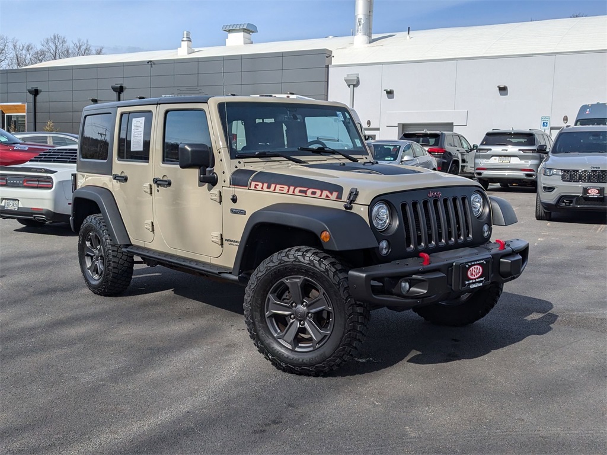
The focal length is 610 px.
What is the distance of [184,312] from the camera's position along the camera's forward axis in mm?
5723

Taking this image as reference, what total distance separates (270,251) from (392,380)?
4.49 ft

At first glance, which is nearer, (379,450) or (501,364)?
(379,450)

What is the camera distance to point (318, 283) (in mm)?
4035

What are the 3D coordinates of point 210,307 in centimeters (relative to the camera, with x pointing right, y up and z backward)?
(-90, -77, -588)

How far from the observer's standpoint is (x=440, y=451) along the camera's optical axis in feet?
10.5

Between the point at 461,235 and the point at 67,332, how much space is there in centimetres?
331

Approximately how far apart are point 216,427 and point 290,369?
85 centimetres

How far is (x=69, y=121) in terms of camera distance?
39.0 m

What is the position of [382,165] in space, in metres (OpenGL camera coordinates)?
(0.65, 0.52, -5.09)

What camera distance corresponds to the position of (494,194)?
17.0 meters

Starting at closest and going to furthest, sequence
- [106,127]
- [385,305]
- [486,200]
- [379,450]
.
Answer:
[379,450] < [385,305] < [486,200] < [106,127]

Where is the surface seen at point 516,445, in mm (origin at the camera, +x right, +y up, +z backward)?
(1141, -1170, -3275)

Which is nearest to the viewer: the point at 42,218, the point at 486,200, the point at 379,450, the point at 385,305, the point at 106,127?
the point at 379,450

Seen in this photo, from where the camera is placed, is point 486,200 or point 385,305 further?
point 486,200

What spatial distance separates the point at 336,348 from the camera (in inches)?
157

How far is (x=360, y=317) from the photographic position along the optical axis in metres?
3.95

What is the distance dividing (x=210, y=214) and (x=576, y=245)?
6.63 m

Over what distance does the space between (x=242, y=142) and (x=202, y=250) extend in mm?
950

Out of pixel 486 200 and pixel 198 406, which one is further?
pixel 486 200

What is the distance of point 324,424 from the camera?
3492 millimetres

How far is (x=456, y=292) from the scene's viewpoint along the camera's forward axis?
13.4 feet

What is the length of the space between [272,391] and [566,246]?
6.83 m
